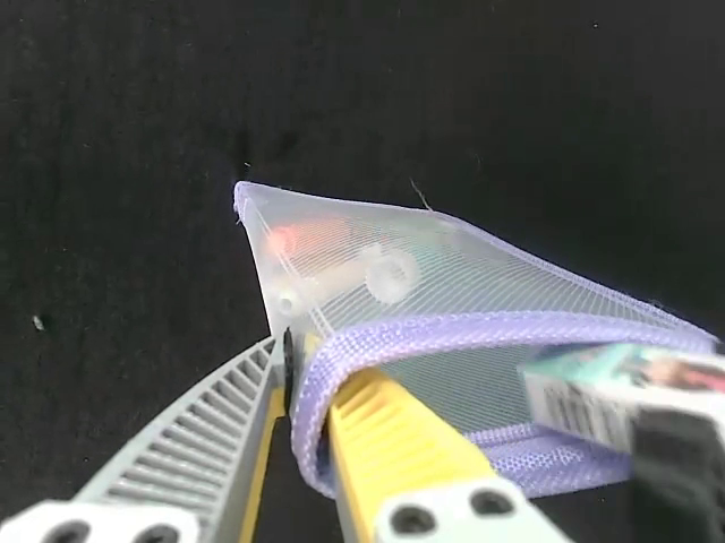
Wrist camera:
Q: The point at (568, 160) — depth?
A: around 29.9 centimeters
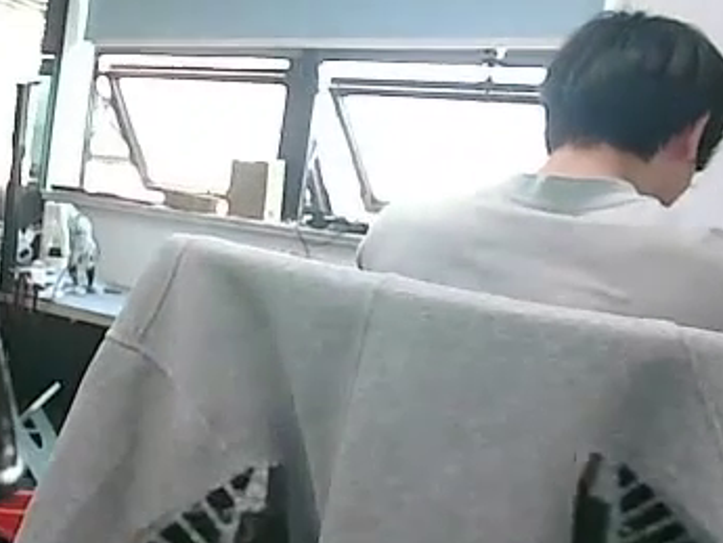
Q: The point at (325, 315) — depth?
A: around 63.6 centimeters
